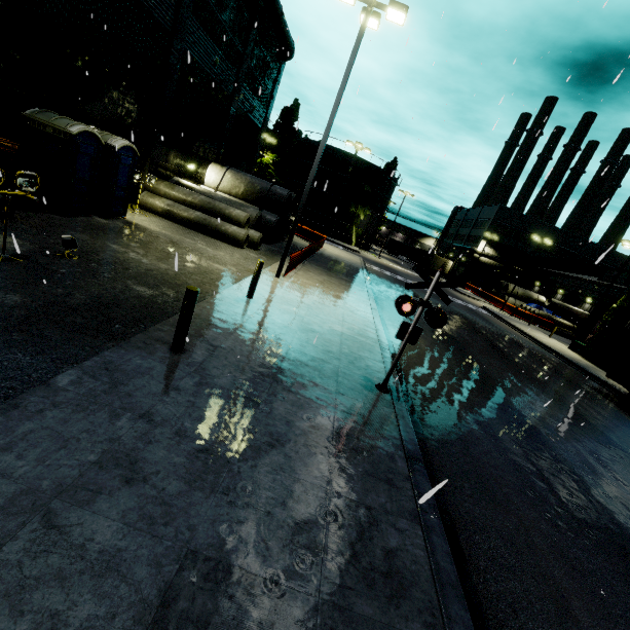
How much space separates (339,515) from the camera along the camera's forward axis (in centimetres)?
381

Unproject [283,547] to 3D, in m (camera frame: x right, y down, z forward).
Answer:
(-0.31, 2.29, 3.22)

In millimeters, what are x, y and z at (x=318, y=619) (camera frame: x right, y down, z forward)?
(27, 2578, 2755)

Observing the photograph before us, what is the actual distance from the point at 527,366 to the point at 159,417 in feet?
60.2

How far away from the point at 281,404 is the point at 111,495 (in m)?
2.71

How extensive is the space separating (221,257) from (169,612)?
12.8 m

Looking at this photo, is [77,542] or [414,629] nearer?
[77,542]

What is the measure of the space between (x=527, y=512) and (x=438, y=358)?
23.1 feet

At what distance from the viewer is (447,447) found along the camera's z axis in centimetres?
661

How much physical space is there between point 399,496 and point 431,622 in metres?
1.44

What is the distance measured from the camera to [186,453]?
385 cm

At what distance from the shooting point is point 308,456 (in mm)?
4530

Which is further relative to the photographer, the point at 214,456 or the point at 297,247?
the point at 297,247

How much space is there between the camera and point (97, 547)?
268 cm

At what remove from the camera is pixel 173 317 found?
22.8ft

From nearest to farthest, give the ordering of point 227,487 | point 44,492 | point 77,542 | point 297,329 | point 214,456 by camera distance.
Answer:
point 77,542, point 44,492, point 227,487, point 214,456, point 297,329

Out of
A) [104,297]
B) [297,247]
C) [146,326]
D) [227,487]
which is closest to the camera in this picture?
[227,487]

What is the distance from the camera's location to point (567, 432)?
32.8 feet

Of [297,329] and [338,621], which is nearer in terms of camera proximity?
[338,621]

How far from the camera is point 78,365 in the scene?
4579 mm

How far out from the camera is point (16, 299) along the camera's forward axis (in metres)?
5.77

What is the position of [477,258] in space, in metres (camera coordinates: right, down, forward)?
(28.81, -9.98, 58.02)

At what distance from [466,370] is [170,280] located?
1057cm
